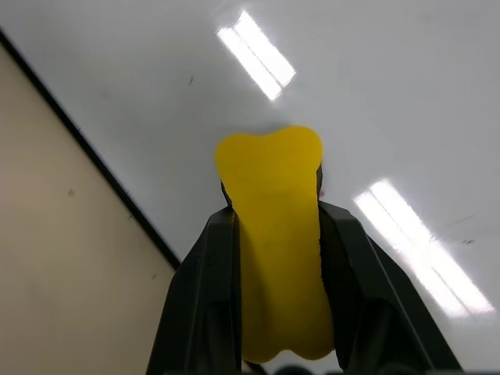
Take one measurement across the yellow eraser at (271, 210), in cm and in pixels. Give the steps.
Physical size ≈ 5.9 cm
Edges: (267, 134), (280, 351)
Apparent size = √((280 − 267)² + (351 − 134)²) = 217 px
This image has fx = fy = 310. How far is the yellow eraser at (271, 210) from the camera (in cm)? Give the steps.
Distance from the camera = focal length × physical size / apparent size = 310 × 5.9 / 217 = 8.4 cm
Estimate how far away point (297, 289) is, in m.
0.080
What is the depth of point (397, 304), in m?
0.060
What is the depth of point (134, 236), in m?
0.110
